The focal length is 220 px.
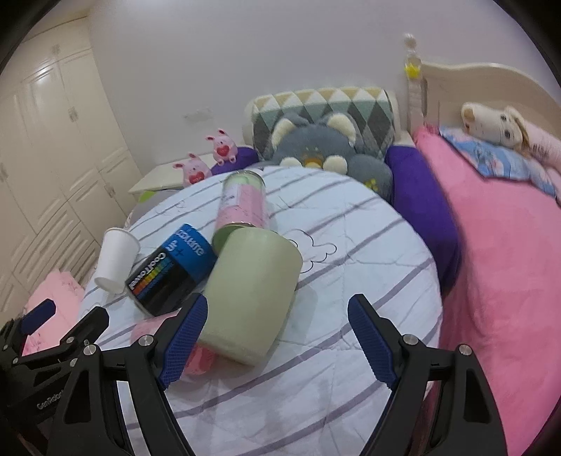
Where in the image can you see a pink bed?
(501, 263)

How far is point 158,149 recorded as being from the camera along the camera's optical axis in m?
1.47

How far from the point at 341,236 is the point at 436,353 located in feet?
0.66

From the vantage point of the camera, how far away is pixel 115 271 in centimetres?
24.6

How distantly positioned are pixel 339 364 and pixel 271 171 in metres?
0.36

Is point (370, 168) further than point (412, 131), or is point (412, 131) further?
point (412, 131)

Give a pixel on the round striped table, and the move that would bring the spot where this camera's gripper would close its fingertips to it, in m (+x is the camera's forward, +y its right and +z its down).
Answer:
[327,310], offset (0.061, 0.046, 0.029)

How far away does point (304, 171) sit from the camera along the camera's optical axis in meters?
0.39

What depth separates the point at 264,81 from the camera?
91.7 cm

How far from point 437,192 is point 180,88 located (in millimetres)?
1483

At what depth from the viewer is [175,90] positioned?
3.456 feet

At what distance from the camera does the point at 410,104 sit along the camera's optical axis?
723 mm

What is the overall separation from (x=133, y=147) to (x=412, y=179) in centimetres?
208.0

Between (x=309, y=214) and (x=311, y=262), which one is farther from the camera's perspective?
(x=309, y=214)

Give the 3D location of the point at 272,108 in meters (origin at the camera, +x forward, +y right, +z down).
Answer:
(0.882, -0.020, -0.619)

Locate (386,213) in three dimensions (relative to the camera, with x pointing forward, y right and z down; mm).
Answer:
(267, 149, -36)

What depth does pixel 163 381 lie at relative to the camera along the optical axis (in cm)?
5.8

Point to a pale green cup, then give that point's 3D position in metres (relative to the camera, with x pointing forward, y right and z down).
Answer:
[251, 289], at (0.156, -0.019, 0.037)

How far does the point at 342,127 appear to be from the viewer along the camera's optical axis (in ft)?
2.40

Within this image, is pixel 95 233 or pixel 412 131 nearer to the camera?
pixel 412 131
